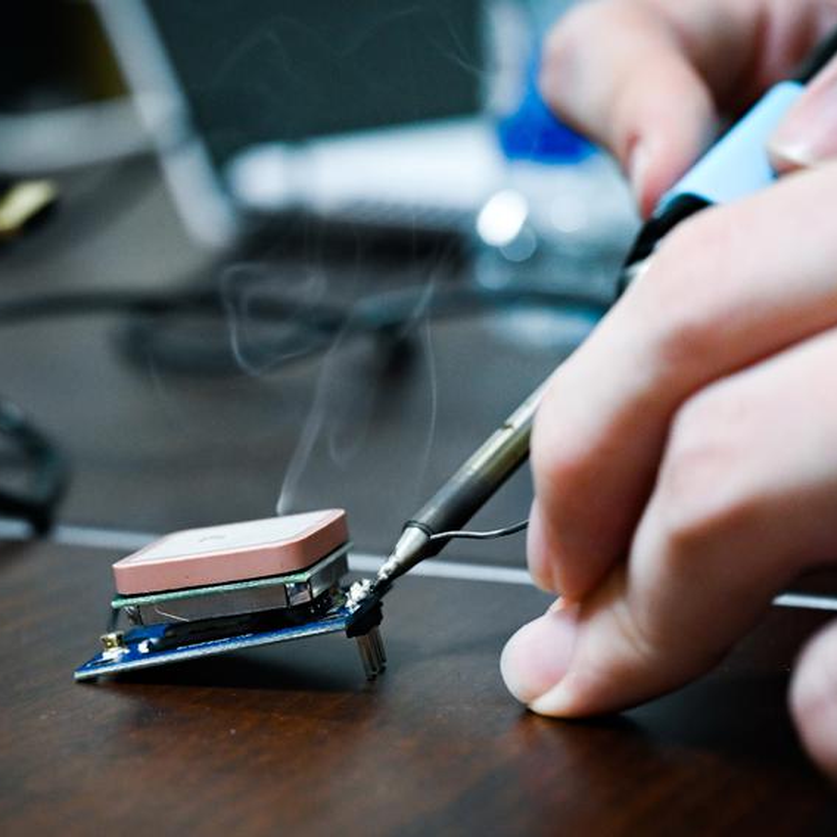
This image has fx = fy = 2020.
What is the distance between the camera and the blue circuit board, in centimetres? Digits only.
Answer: 21.4
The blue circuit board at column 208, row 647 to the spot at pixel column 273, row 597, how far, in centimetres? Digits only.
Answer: 0.9
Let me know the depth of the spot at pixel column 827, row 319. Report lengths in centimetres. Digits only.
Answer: 18.1
